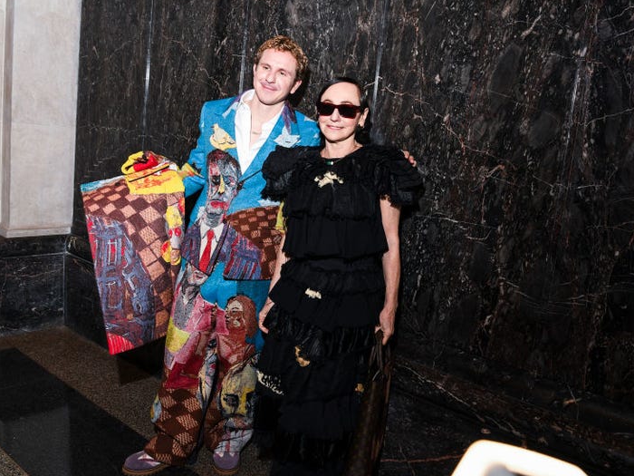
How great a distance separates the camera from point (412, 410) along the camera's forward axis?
2.71 m

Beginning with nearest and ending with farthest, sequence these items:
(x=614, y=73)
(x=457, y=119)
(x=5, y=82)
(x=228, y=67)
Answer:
(x=614, y=73) → (x=457, y=119) → (x=228, y=67) → (x=5, y=82)

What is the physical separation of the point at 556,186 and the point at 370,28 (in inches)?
48.6

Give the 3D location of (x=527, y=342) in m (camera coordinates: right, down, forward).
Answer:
(0.92, 0.46, 2.40)

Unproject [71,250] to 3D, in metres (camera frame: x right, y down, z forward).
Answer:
(-2.01, 0.10, 4.69)

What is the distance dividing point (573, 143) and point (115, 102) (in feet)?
11.0

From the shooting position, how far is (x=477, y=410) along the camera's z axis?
2467mm

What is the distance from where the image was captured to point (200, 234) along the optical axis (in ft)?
9.11

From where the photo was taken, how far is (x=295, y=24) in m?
3.13

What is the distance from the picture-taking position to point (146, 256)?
2835 mm

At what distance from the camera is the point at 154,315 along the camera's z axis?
115 inches

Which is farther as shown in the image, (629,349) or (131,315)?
(131,315)

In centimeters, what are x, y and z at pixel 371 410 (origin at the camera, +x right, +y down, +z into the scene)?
(23, 73, 235)

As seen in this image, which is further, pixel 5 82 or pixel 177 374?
pixel 5 82

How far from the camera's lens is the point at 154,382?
3.91 metres

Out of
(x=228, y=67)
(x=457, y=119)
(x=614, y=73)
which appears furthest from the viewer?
(x=228, y=67)

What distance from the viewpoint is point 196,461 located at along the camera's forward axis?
3040 mm

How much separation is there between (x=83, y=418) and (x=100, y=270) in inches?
42.7

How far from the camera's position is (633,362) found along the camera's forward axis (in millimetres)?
2135

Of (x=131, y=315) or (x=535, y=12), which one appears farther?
(x=131, y=315)

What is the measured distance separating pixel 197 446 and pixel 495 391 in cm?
162

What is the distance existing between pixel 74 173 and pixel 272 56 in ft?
9.38

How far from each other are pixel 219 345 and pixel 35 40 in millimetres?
3056
